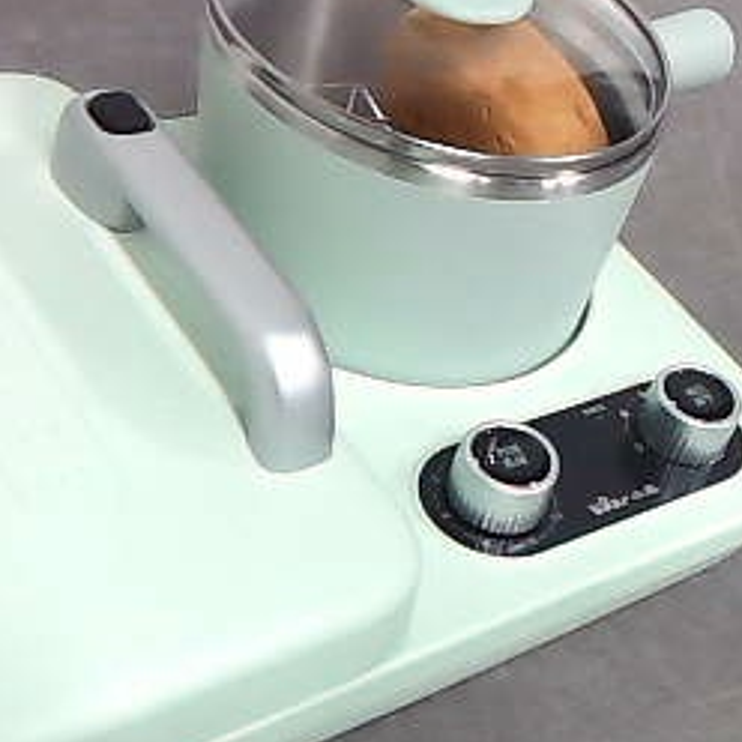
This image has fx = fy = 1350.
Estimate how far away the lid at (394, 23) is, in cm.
45.9
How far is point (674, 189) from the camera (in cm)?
69.5
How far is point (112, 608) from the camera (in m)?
0.339
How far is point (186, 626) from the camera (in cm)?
34.1
